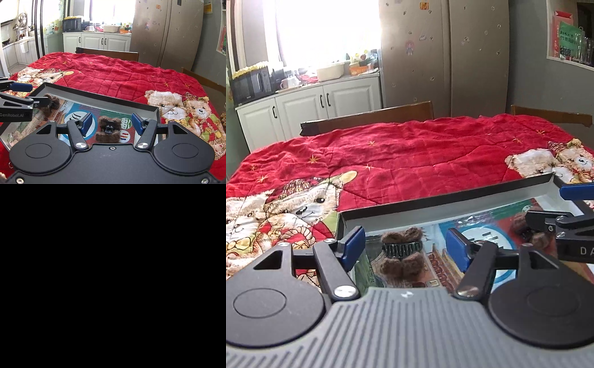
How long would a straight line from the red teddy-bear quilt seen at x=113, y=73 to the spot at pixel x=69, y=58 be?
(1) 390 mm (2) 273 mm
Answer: 2
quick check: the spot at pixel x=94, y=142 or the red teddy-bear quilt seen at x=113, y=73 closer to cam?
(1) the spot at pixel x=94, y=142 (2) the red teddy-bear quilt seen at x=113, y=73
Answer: 1
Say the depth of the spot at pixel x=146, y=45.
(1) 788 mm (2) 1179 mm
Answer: 2
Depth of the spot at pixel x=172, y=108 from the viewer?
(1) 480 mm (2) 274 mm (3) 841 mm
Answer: 2
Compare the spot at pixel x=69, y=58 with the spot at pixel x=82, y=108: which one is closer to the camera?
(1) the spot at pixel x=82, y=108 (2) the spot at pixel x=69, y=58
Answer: 1
